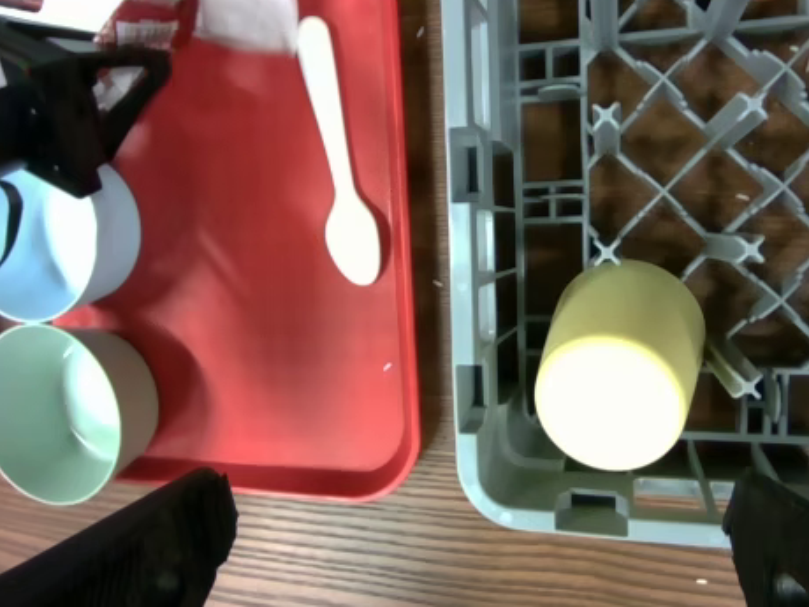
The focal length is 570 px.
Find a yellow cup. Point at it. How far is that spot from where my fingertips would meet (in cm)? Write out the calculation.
Where the fingertips would meet: pixel (475, 498), depth ≈ 9.5 cm
Yellow cup: pixel (619, 361), depth ≈ 20.9 cm
Forward = object depth - fingertip depth = 20.9 - 9.5 = 11.4 cm
Right of the fingertips ≈ 5.3 cm
Down from the fingertips ≈ -0.8 cm
Total distance = √(forward² + right² + down²) = √(11.4² + 5.3² + (-0.8)²) = 12.6 cm
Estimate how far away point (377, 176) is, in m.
0.338
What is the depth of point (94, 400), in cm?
40.7
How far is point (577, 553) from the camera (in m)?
0.333
